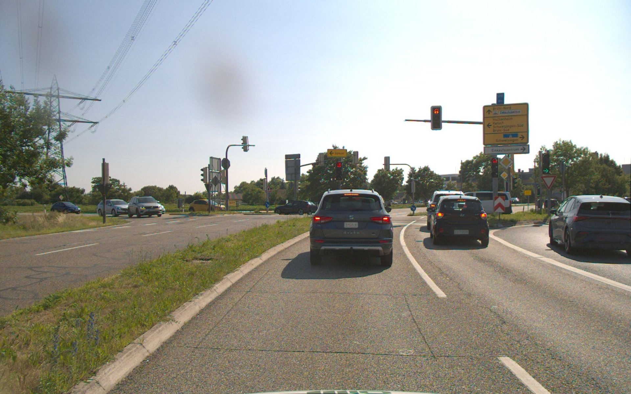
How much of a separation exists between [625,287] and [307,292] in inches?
214

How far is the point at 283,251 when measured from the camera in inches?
558

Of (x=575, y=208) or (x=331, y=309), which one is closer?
(x=331, y=309)

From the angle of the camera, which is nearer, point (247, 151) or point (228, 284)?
point (228, 284)

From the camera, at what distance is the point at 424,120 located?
31.9 metres

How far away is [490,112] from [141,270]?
2597cm

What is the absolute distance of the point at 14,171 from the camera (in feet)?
74.5

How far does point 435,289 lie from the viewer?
339 inches

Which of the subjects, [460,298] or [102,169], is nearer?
[460,298]

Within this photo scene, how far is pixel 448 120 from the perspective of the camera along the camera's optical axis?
1248 inches

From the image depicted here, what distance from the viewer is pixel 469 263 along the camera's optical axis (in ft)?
39.3

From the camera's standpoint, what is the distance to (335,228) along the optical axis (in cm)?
1088

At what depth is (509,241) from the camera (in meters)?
17.7

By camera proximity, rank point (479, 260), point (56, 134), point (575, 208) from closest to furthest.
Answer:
point (479, 260), point (575, 208), point (56, 134)

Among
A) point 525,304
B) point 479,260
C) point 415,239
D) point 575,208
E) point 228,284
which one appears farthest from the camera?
point 415,239

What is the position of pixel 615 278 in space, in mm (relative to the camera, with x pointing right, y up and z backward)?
(5514, -1513, -9924)

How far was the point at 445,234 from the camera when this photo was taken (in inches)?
630

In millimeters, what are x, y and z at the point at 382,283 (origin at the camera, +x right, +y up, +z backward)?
(1072, -1480, -9151)

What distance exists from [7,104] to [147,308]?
15.9m

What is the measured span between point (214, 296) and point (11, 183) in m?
15.7

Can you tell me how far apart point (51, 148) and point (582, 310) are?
2050cm

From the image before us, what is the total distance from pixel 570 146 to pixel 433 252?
6214 centimetres

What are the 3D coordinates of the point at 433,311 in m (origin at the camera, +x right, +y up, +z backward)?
(1.51, -1.50, -7.09)
